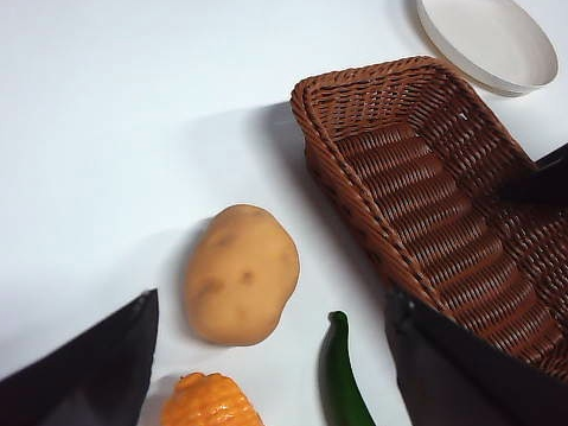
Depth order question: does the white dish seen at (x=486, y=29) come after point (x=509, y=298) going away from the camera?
Yep.

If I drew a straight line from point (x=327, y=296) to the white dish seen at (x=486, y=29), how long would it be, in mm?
488

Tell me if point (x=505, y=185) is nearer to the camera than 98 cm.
Yep.

